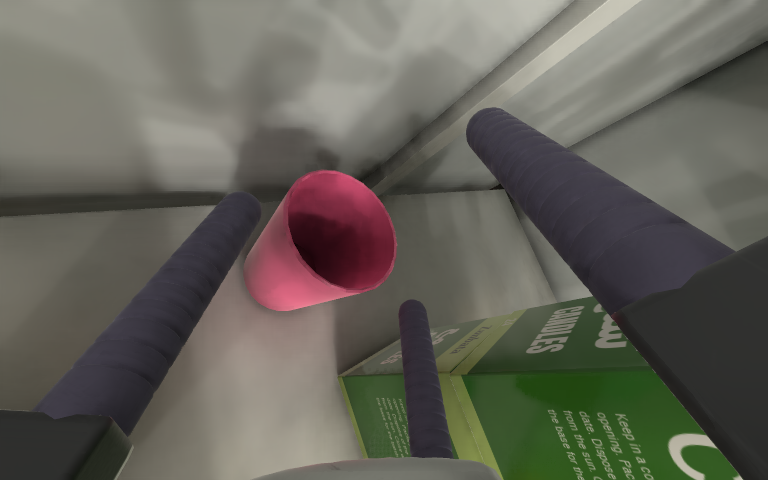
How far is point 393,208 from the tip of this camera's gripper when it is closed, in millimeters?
228

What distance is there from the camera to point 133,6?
3.96 inches

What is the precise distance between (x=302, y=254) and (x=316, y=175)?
10.4 centimetres

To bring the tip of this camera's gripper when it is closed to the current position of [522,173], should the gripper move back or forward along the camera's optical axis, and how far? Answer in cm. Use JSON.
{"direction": "back", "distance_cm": 7.2}

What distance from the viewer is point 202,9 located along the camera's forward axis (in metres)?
0.109

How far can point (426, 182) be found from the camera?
17.08 inches

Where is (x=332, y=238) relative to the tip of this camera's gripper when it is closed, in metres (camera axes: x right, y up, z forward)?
(-0.041, -0.007, 0.096)

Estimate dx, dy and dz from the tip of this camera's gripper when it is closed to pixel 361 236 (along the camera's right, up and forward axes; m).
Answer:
(-0.015, -0.006, 0.077)

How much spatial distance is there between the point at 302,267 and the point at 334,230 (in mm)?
88

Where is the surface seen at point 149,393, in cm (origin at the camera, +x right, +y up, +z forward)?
(-5.2, -3.4, 6.3)

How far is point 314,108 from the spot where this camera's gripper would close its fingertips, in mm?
99

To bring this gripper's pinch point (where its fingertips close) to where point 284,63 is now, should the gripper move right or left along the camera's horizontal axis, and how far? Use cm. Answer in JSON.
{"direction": "left", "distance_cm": 4.9}

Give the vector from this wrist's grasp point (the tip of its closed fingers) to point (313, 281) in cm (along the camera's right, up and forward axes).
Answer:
(-3.5, -3.0, 0.9)

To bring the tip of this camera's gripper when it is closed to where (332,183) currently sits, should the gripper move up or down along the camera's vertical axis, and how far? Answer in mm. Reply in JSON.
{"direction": "up", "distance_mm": 29}

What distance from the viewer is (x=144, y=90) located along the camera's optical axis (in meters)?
0.132

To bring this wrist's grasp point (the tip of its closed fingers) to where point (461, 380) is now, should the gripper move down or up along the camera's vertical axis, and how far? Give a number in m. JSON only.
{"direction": "down", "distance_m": 0.082}

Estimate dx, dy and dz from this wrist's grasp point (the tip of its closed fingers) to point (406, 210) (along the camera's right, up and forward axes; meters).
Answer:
(0.033, 0.031, 0.241)

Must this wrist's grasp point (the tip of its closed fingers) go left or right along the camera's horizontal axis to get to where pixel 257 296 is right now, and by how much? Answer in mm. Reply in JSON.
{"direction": "left", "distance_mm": 92}

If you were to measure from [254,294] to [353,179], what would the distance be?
11.4cm

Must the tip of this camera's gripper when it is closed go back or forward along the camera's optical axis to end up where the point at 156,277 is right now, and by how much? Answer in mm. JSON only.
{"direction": "back", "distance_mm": 61}
